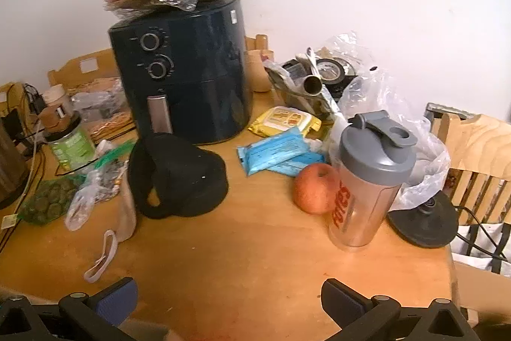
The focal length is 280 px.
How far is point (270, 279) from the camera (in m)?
0.361
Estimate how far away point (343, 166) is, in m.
0.283
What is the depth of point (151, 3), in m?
0.326
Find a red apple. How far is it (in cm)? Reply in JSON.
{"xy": [314, 186], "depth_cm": 38.5}
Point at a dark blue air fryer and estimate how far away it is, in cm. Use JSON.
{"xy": [181, 64], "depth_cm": 41.1}
